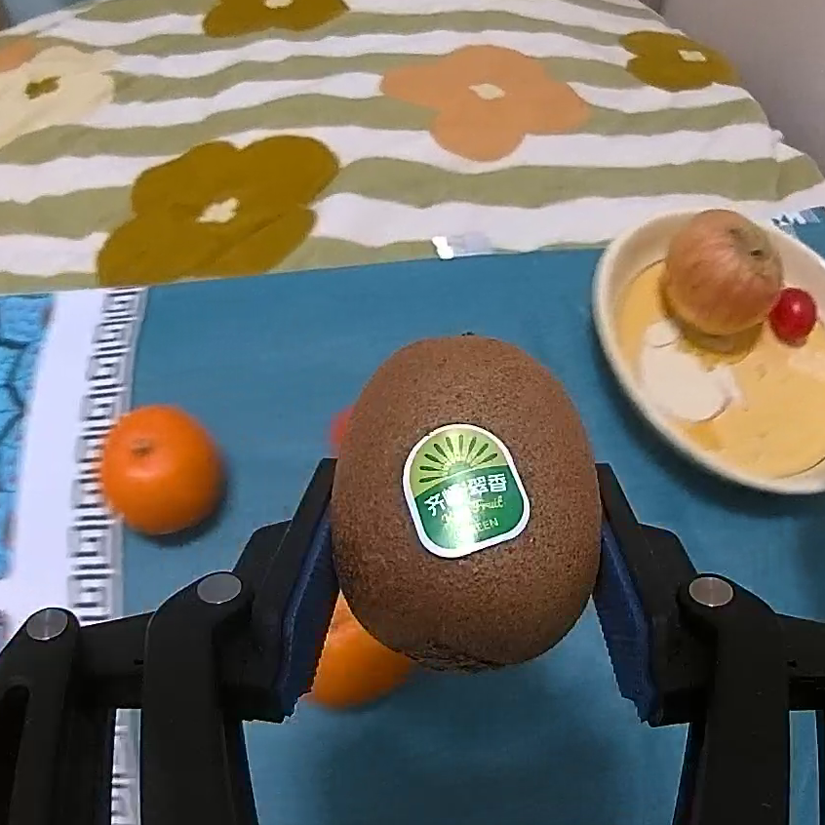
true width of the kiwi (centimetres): 4
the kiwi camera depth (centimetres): 8
